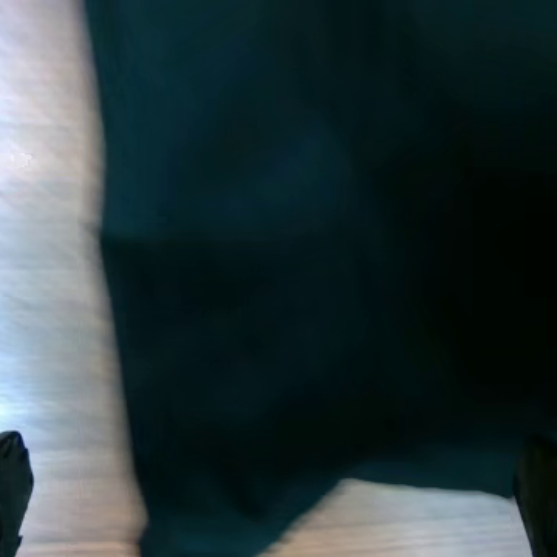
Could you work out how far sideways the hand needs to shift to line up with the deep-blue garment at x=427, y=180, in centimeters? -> Right by 5cm.
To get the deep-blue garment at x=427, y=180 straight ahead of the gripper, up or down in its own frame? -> Up.
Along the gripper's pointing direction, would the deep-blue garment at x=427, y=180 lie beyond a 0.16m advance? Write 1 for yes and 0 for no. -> 0
